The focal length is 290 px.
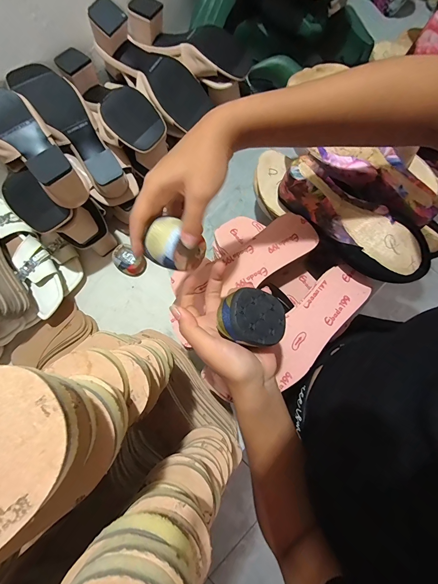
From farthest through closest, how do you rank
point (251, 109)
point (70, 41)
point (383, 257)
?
1. point (70, 41)
2. point (383, 257)
3. point (251, 109)

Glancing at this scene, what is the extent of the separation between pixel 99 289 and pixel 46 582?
0.449 metres

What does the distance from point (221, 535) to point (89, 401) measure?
1.454 m

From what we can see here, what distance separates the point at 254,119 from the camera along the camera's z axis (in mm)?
236

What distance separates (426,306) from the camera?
4.360 ft

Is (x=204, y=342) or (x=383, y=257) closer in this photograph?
(x=204, y=342)

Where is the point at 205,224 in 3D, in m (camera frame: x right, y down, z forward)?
(-0.028, -0.141, 0.605)

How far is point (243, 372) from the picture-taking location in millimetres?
246

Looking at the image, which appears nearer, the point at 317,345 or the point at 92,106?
the point at 317,345

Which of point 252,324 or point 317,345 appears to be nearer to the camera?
point 252,324

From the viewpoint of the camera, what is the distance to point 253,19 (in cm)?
57.8

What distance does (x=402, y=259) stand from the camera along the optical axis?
0.351 m

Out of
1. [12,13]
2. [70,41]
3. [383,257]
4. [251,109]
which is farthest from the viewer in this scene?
[70,41]

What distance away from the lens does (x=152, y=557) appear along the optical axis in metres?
0.110

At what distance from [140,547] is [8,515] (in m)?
0.051

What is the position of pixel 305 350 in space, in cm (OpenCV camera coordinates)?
(11.0, 7.5, 36.9)

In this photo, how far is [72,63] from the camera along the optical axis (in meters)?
0.495

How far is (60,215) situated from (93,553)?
43.2 cm

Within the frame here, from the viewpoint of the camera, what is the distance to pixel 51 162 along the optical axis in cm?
38.0

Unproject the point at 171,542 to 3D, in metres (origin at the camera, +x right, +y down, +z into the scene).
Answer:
(-0.020, 0.107, 0.123)

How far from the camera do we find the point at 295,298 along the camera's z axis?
44.8 centimetres

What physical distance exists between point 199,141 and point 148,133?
28.2cm

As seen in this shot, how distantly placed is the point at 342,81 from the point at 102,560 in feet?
1.055
